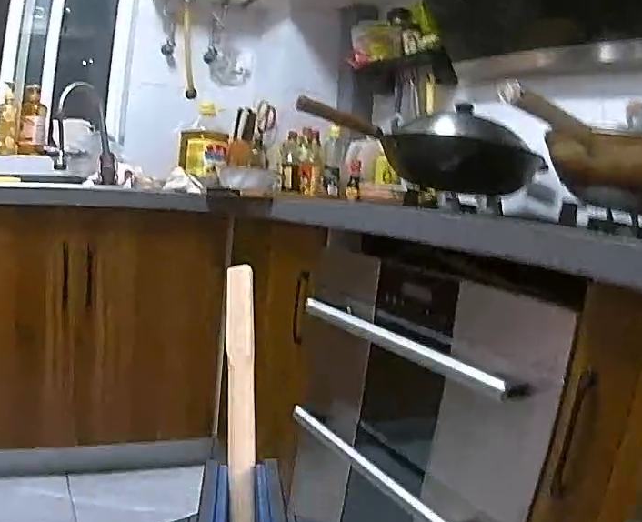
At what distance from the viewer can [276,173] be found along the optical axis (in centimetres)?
175.3

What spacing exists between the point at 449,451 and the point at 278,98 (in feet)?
4.720

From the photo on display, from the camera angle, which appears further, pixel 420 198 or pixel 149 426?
pixel 149 426

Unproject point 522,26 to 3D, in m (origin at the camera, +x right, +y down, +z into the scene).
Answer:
(0.496, -0.571, 1.211)

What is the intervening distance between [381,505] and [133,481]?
0.839 meters

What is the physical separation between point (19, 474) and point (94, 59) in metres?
1.471

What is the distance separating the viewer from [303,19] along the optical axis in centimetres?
185.2

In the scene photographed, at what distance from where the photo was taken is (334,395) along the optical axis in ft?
3.323

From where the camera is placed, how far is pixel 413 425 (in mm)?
812

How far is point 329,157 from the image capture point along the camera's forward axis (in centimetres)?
182.3

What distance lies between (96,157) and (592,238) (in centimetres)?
159.3

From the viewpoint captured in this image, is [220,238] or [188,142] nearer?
[220,238]

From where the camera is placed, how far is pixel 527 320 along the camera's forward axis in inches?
25.30

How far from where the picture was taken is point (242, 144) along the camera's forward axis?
6.145 ft

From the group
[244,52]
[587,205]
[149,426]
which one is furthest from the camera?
[244,52]

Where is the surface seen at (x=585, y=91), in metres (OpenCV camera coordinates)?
(0.630, -0.414, 1.184)

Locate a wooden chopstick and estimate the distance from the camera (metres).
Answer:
(243, 385), 0.136 metres

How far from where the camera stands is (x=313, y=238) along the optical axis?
1.117 metres
